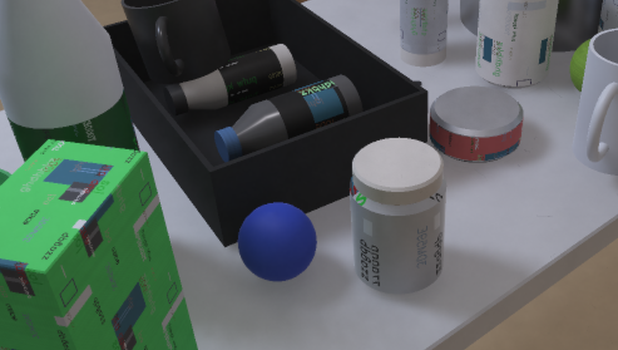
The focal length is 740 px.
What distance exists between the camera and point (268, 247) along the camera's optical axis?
1.730 feet

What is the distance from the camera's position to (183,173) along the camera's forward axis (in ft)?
2.094

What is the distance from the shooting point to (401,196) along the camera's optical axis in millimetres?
485

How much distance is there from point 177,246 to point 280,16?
338 mm

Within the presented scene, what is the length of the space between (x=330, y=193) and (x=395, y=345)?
165 mm

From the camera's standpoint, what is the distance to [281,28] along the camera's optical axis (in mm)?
846

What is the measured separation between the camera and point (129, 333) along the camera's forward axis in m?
0.416

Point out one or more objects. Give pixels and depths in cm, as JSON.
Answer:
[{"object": "ball", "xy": [277, 241], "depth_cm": 52.7}, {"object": "can", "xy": [475, 124], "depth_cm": 65.2}]

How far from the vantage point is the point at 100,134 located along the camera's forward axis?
493mm

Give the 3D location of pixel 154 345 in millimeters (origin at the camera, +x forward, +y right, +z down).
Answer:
(446, -91, 101)

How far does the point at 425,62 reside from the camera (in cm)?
81.1

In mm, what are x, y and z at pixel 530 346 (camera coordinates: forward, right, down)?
(1333, 405, 314)

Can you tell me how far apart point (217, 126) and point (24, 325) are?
1.298ft

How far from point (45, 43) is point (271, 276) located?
0.217 meters

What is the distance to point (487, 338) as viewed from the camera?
53.48 inches
